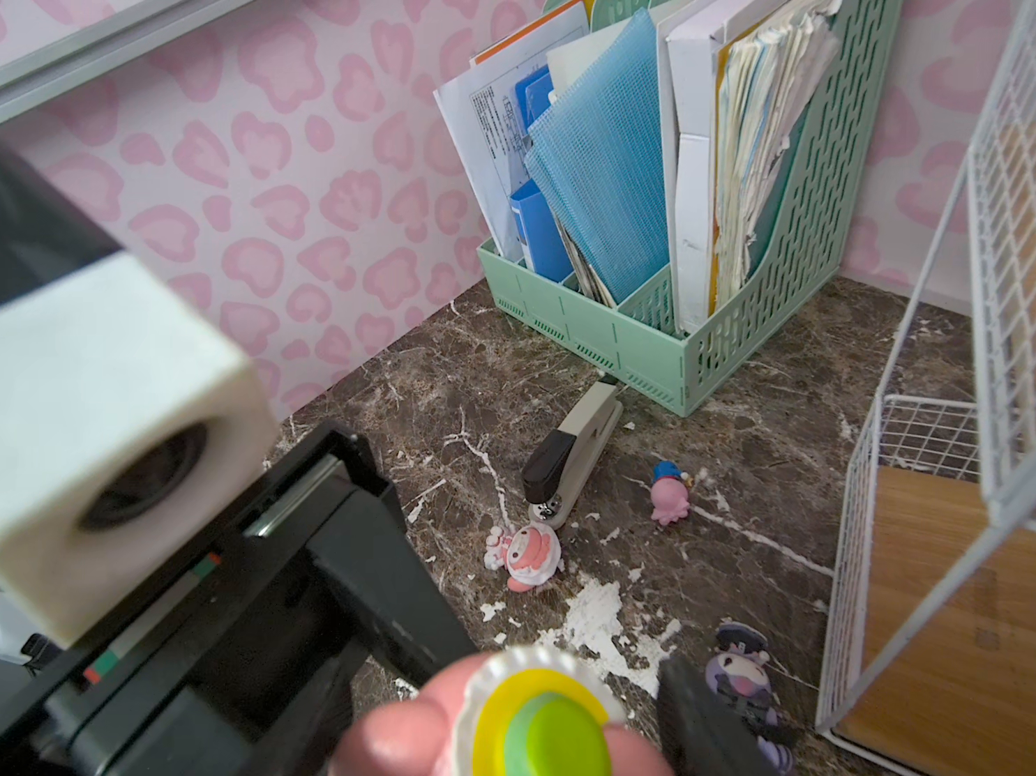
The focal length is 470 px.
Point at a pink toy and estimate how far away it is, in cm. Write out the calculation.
Pixel: (668, 480)
Opposite edges: (667, 460), (671, 522)
Apparent size = √((671 − 667)² + (522 − 460)²) = 62 px
Real size ≈ 5.0 cm
Distance = focal length × real size / apparent size = 470 × 5.0 / 62 = 37.9 cm
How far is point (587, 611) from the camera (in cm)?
37.6
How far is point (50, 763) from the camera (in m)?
0.094
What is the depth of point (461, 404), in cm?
56.9
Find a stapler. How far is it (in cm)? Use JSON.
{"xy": [561, 463], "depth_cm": 40.7}
